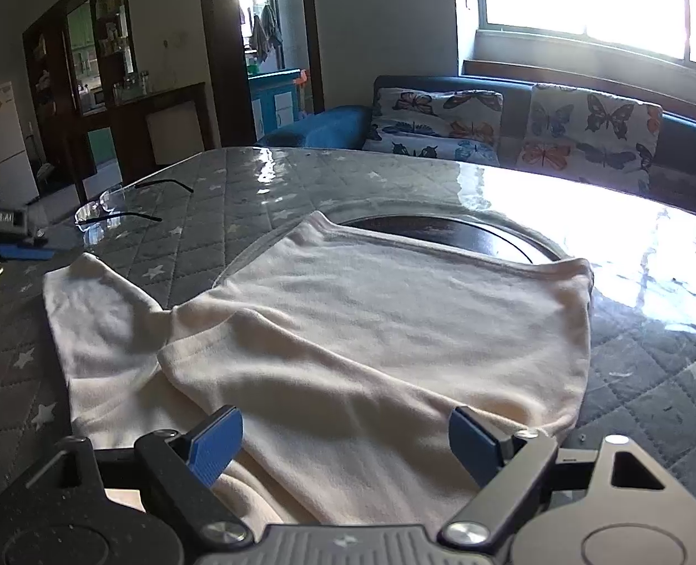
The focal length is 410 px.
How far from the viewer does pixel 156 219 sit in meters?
0.494

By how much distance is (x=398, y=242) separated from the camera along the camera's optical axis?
1.264 feet

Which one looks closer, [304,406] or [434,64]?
[304,406]

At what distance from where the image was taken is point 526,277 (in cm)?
32.1

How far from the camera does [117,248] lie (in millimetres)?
442

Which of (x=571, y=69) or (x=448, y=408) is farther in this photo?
(x=571, y=69)

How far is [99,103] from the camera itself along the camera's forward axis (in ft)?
11.823

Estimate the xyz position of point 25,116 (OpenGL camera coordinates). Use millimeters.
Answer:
(-3636, 1978, -3305)

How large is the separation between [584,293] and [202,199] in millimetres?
487

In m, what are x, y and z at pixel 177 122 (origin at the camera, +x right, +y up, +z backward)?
(-1.263, 1.212, -2.722)

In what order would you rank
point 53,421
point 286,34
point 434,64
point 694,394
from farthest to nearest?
point 286,34 > point 434,64 > point 53,421 > point 694,394

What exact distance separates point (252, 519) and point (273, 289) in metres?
0.208

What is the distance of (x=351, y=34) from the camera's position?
1923mm

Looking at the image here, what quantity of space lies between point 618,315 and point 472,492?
207 mm

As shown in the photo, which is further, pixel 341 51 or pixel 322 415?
pixel 341 51

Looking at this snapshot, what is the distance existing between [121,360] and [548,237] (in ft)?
1.332

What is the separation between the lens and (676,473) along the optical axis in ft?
0.493

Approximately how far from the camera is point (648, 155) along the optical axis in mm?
1332

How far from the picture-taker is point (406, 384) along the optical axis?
8.30 inches

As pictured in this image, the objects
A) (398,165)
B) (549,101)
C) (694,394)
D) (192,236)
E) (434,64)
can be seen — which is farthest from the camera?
(434,64)

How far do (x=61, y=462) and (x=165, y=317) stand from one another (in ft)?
0.736

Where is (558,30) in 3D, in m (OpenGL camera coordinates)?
(1.289, 1.589, -1.947)

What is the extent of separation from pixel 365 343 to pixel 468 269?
0.420ft
